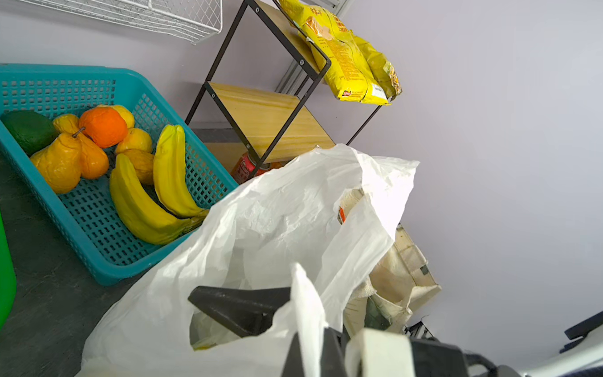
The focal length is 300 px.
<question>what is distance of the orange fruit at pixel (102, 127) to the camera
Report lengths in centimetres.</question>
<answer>50.1 cm</answer>
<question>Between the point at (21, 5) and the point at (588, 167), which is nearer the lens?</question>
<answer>The point at (21, 5)</answer>
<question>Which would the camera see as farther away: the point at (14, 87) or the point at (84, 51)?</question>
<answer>The point at (84, 51)</answer>
